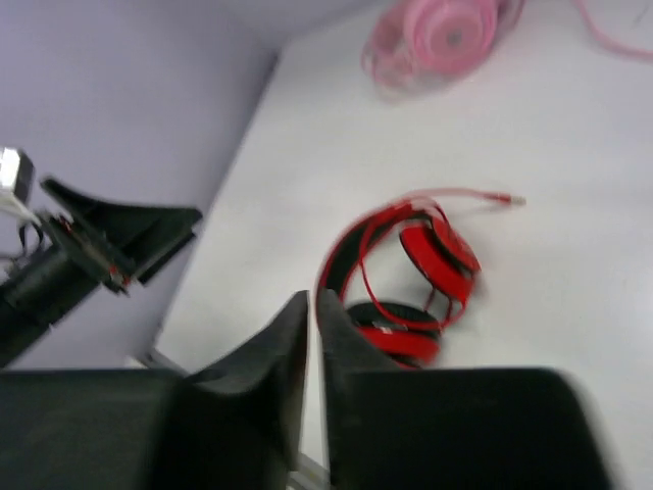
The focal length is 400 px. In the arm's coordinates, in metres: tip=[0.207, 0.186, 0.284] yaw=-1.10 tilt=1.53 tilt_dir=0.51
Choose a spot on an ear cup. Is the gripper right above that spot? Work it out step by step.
Ear cup: at (411, 347)
Where the gripper would land: (536, 423)
Error right in the image ≈ -0.060 m
Error up in the image ≈ 0.056 m
Image right, in the arm's axes = (cos(yaw), sin(yaw)) = (cos(-1.10), sin(-1.10)) = (0.454, -0.891)
Image up, in the arm's axes = (-sin(yaw), cos(yaw)) = (0.891, 0.454)
Move = error right · image right + error up · image up = -0.060 · (0.454, -0.891) + 0.056 · (0.891, 0.454) = (0.023, 0.079) m
Goal = tip + move = (0.207, 0.186) + (0.023, 0.079) = (0.230, 0.265) m
Distance to move = √(0.023² + 0.079²) = 0.082 m
Lined up (within 0.02 m)? 0.082 ≥ 0.02, so no
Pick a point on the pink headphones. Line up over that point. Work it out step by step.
Pink headphones: at (445, 38)
Where the gripper would land: (536, 423)
Error right in the image ≈ 0.048 m (as if seen from straight overhead; perspective puts the point's pixel left of the landing spot)
Error up in the image ≈ 0.388 m
Image right, in the arm's axes = (cos(yaw), sin(yaw)) = (cos(-1.10), sin(-1.10)) = (0.454, -0.891)
Image up, in the arm's axes = (-sin(yaw), cos(yaw)) = (0.891, 0.454)
Move = error right · image right + error up · image up = 0.048 · (0.454, -0.891) + 0.388 · (0.891, 0.454) = (0.367, 0.133) m
Goal = tip + move = (0.207, 0.186) + (0.367, 0.133) = (0.574, 0.319) m
Distance to move = √(0.367² + 0.133²) = 0.390 m
Lined up before the move (within 0.02 m)? 0.390 ≥ 0.02, so no
